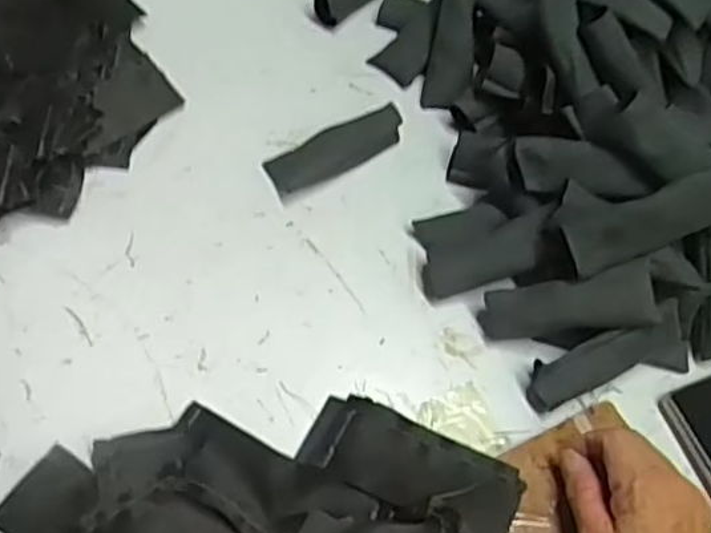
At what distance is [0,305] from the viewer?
0.511m

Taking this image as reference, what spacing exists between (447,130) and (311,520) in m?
0.318

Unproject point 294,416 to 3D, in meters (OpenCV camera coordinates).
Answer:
(-0.038, 0.095, 0.484)

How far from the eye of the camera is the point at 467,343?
0.516m

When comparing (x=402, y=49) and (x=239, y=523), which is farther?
(x=402, y=49)

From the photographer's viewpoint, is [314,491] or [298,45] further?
[298,45]

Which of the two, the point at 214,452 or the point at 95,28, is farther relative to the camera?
the point at 95,28

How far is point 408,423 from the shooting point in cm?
47.5

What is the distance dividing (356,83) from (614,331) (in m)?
0.291

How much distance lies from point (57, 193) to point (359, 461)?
281 millimetres

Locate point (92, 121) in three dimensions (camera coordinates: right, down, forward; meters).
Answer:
(-0.193, -0.106, 0.566)

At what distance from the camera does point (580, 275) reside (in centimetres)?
47.8

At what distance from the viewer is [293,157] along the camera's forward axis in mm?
569

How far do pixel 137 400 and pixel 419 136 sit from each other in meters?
0.288

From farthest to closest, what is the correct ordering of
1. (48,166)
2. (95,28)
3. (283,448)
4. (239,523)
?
(95,28) > (48,166) > (283,448) > (239,523)

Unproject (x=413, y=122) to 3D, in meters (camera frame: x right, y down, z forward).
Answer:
(0.047, -0.114, 0.606)

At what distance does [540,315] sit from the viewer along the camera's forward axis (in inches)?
19.42

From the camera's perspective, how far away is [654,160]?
0.467 m

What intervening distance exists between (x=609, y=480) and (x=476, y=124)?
0.981 feet

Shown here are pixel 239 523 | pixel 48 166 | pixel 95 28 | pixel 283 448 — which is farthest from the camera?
pixel 95 28

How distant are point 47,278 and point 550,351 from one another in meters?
0.339

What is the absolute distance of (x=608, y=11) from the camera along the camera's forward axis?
1.741 feet

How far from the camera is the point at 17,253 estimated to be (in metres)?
0.529
